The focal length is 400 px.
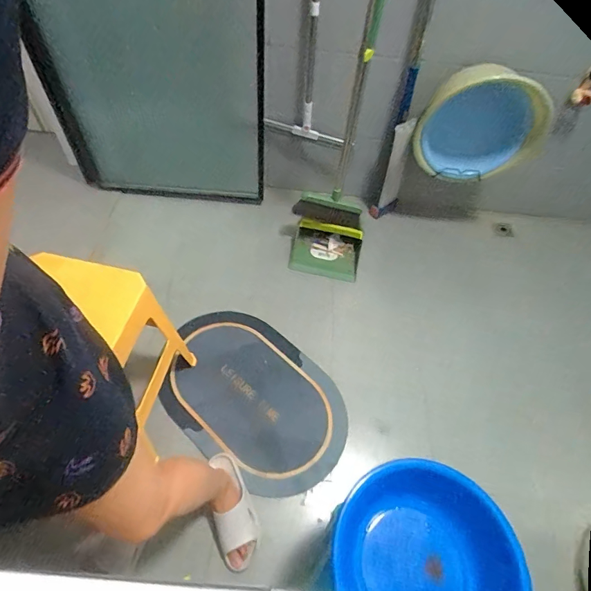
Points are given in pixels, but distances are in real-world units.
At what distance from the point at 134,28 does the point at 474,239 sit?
5.020 feet

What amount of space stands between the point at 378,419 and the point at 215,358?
0.58 meters

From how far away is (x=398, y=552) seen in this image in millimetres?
783

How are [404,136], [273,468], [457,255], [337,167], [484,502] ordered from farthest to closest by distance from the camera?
[457,255] > [337,167] > [404,136] > [273,468] > [484,502]

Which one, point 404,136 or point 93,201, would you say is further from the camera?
point 93,201

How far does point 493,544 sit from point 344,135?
1.33 metres

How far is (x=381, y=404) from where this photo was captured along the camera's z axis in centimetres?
138.5

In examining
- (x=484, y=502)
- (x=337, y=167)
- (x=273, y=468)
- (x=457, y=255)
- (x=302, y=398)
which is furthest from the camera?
(x=457, y=255)

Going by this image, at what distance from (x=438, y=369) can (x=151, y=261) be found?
1178mm

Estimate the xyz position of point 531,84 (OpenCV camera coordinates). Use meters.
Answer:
(0.670, -0.599, 1.131)

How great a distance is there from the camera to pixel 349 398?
4.614 ft

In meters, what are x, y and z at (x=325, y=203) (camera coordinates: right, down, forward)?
(0.106, -0.322, 1.396)

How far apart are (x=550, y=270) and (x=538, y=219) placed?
22.5 cm

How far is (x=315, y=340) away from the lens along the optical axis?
148.3cm

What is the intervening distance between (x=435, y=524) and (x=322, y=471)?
1.159 feet

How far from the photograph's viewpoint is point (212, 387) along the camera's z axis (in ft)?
3.91

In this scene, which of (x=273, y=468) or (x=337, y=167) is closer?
(x=273, y=468)

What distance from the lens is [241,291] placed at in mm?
1555

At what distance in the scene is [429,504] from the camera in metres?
0.79

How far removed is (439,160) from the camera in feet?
4.51

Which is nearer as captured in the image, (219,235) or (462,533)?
(462,533)

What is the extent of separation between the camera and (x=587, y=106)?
1264mm

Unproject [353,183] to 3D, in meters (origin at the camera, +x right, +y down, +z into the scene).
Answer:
(0.234, -0.450, 1.593)
